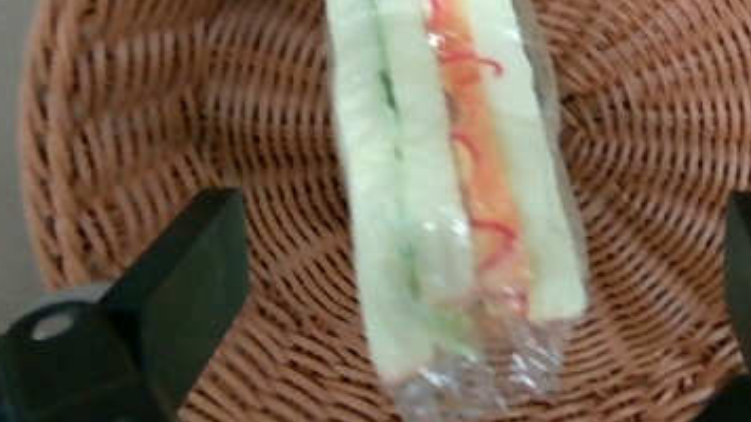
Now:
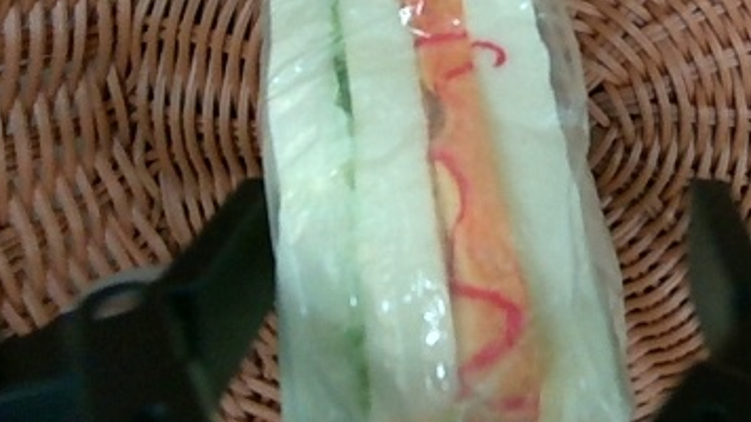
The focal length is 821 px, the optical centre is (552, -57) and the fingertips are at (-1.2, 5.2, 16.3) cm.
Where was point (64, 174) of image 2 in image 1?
[154, 167]
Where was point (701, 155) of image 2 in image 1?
[649, 148]
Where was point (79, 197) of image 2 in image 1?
[163, 186]
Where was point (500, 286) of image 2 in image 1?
[501, 218]
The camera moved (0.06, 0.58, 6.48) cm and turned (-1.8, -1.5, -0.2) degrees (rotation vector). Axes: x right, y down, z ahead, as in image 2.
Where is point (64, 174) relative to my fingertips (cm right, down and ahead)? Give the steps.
In image 1: (154, 167)
Lens distortion: small
Corrected for the turn = (154, 167) rotated by (1.8, 1.5, 0.2) degrees = (183, 136)
Parallax in x = 183 - 64 = 119 px
Pixels from centre = 183 - 552 = -369 px
Depth = (focal length × move right - pixels from centre × move ahead) / parallax = (821 × 0.06 - (-369) × 6.48) / 119 = (49.26 - (-2391.12)) / 119 = 2440.38 / 119 = 20.5 cm
Right of the camera = (x - centre x) × depth / focal length = (64 - 552) × 20.5 / 821 = -12.2 cm
Down from the camera = (y - centre y) × depth / focal length = (174 - (-57)) × 20.5 / 821 = 5.8 cm
From the fingertips = (right, down, depth) - fingertips = (-12.2, 5.8, 20.5) - (-1.2, 5.2, 16.3) = (-11.0, 0.6, 4.2) cm
Is that point where the fingertips would close? no
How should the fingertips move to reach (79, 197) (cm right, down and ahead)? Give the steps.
In image 1: (163, 186)
Lens distortion: small
Corrected for the turn = (163, 186) rotated by (1.8, 1.5, 0.2) degrees = (191, 154)
Parallax in x = 191 - 79 = 112 px
Pixels from centre = 191 - 552 = -361 px
Depth = (focal length × move right - pixels from centre × move ahead) / parallax = (821 × 0.06 - (-361) × 6.48) / 112 = (49.26 - (-2339.28)) / 112 = 2388.54 / 112 = 21.3 cm
Right of the camera = (x - centre x) × depth / focal length = (79 - 552) × 21.3 / 821 = -12.3 cm
Down from the camera = (y - centre y) × depth / focal length = (197 - (-57)) × 21.3 / 821 = 6.6 cm
From the fingertips = (right, down, depth) - fingertips = (-12.3, 6.6, 21.3) - (-1.2, 5.2, 16.3) = (-11.1, 1.4, 5.0) cm
Is that point where the fingertips would close? no
